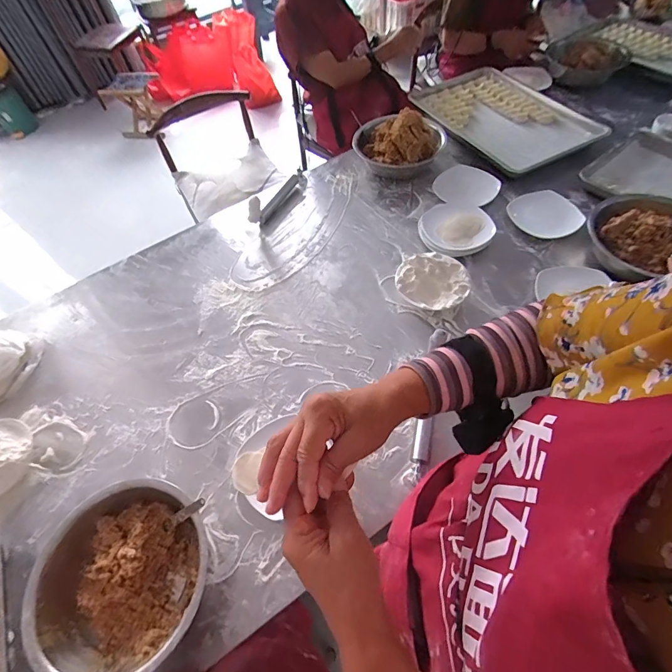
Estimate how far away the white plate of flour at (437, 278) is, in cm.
91.8
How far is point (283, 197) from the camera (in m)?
1.183
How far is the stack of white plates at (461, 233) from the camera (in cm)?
104.6
